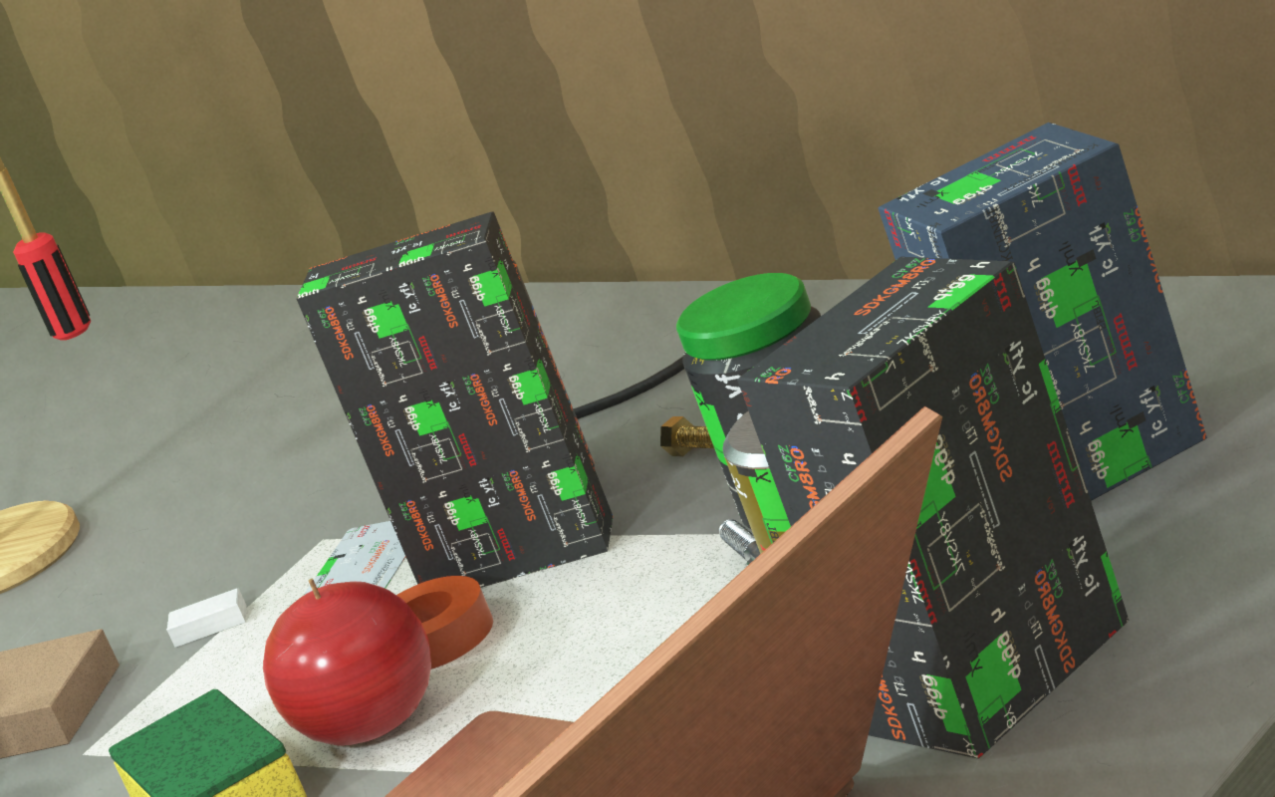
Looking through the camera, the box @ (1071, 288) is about 1.36 m away.
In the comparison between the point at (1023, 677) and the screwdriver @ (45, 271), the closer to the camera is the point at (1023, 677).
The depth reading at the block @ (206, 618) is 1.60 m.
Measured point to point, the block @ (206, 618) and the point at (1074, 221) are 0.54 m apart.
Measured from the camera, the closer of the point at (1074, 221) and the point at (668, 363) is the point at (1074, 221).
